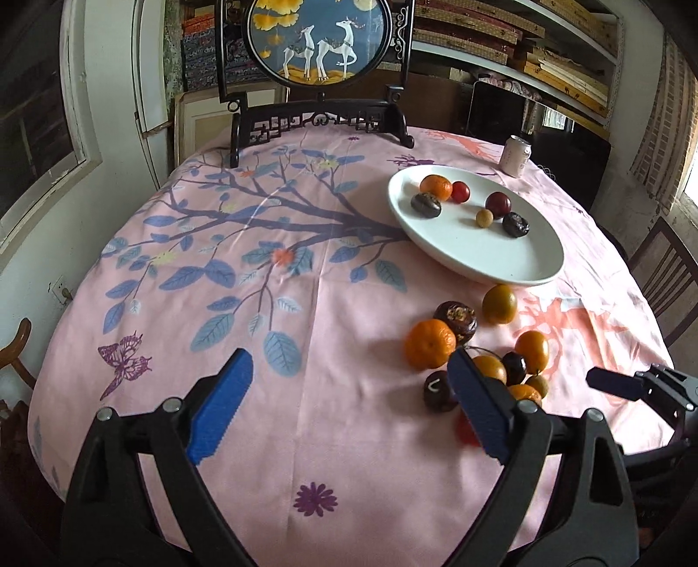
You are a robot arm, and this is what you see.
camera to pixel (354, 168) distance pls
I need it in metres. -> 0.419
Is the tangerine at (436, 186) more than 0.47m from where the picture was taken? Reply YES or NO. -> NO
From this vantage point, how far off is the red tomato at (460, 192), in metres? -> 0.353
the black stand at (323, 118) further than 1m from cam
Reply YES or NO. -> NO
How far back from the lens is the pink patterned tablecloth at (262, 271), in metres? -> 0.258
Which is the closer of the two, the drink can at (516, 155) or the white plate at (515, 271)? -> white plate
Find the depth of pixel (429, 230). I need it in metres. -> 0.311
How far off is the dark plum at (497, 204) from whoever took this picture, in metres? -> 0.333
